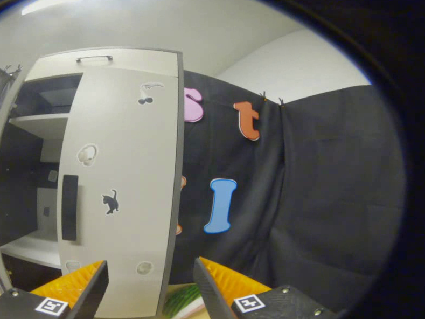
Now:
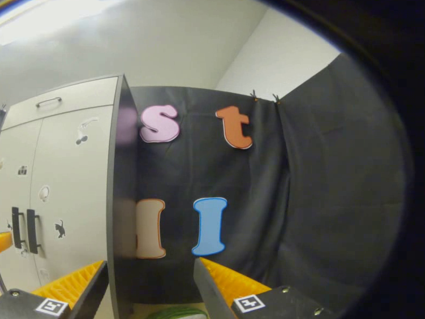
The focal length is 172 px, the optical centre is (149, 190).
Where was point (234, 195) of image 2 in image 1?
[241, 180]
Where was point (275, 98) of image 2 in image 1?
[280, 102]
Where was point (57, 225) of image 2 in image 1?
[107, 197]
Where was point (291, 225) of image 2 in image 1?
[284, 211]
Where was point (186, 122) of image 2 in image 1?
[209, 108]
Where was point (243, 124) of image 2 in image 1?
[254, 118]
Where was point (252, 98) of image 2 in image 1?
[262, 98]
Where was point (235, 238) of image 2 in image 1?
[239, 219]
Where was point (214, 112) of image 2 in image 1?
[232, 104]
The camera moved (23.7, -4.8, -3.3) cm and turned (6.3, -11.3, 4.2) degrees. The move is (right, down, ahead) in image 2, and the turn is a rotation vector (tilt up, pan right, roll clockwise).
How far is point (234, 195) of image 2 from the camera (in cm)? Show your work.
Match in image 1: (241, 180)
Lens distortion: too large to triangulate
Depth: about 73.8 cm
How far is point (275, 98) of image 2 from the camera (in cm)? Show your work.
Match in image 1: (280, 102)
Lens distortion: too large to triangulate
Depth: about 73.8 cm
